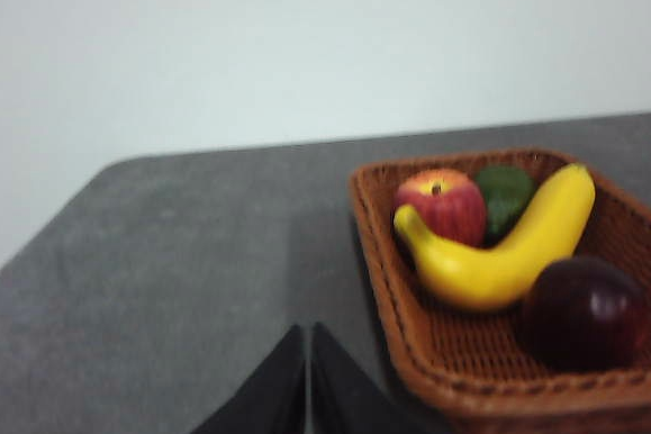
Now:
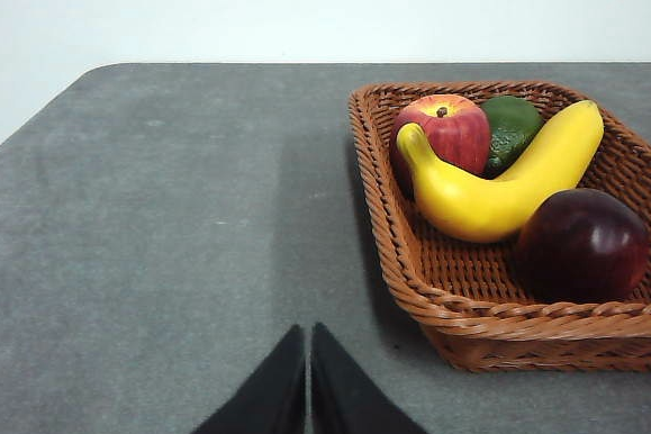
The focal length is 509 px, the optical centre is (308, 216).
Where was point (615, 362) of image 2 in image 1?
[631, 426]
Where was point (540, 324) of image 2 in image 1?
[547, 398]
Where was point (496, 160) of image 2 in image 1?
[494, 227]
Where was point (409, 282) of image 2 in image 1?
[416, 365]
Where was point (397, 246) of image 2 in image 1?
[402, 328]
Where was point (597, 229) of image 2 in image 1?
[595, 297]
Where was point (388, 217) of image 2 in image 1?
[392, 298]
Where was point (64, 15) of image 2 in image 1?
[80, 118]
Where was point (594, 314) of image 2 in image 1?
[598, 384]
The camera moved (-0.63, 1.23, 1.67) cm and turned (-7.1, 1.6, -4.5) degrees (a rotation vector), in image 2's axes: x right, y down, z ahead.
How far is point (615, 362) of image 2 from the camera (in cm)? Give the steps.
In image 1: (631, 426)
Lens distortion: small
Corrected for the turn = (631, 426) rotated by (7.1, -1.6, 4.5) degrees = (584, 375)
Shift in x = 584 - 615 = -31 px
Pixels from centre = 584 - 308 = 276 px
Depth = (focal length × move right - pixels from centre × move ahead) / shift = (509 × (-0.63) - 276 × 1.67) / (-31) = (-320.67 - 460.92) / (-31) = -781.59 / (-31) = 25.2 cm
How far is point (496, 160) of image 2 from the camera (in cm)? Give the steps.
In image 1: (494, 227)
Lens distortion: small
Corrected for the turn = (494, 227) rotated by (7.1, -1.6, 4.5) degrees = (480, 178)
Shift in y = 178 - 160 = 18 px
Pixels from centre = 178 - 216 = -38 px
Depth = (focal length × move down - pixels from centre × move ahead) / shift = (509 × 1.23 - (-38) × 1.67) / 18 = (626.07 - (-63.46)) / 18 = 689.53 / 18 = 38.3 cm
